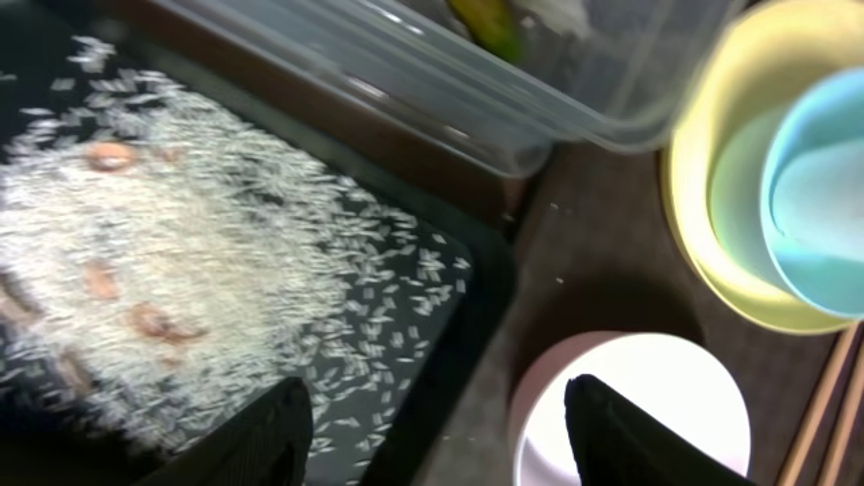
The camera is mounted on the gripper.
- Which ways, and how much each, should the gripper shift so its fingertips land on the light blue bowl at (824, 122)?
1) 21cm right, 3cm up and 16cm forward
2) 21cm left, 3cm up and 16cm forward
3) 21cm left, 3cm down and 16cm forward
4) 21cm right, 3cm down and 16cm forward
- 1
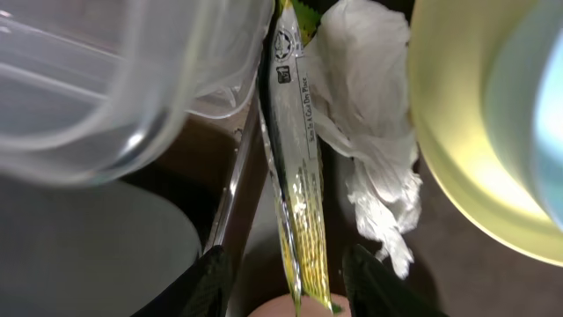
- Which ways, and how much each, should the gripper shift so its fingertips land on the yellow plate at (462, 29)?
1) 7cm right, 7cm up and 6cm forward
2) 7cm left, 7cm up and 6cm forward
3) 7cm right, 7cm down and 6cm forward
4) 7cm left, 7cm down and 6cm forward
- 1
